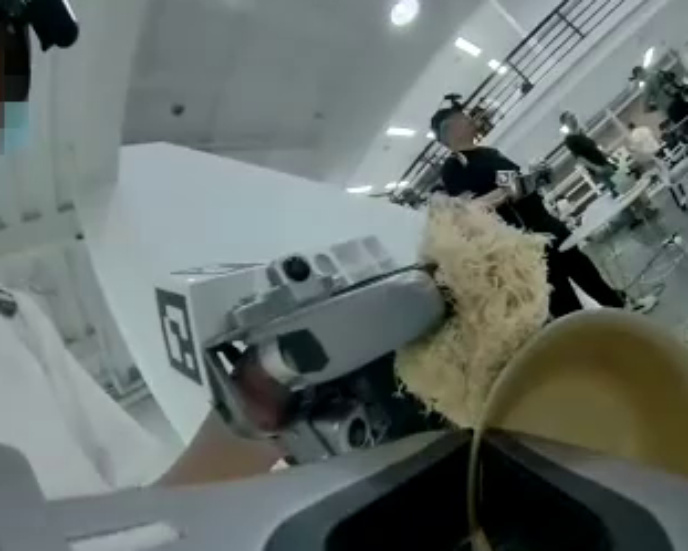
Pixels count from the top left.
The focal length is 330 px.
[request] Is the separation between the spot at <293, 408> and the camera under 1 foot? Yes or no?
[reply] yes
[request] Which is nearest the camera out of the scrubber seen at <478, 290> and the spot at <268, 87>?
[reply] the scrubber seen at <478, 290>
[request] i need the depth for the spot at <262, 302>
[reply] 0.6 feet
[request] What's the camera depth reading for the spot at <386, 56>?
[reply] 19.5 feet
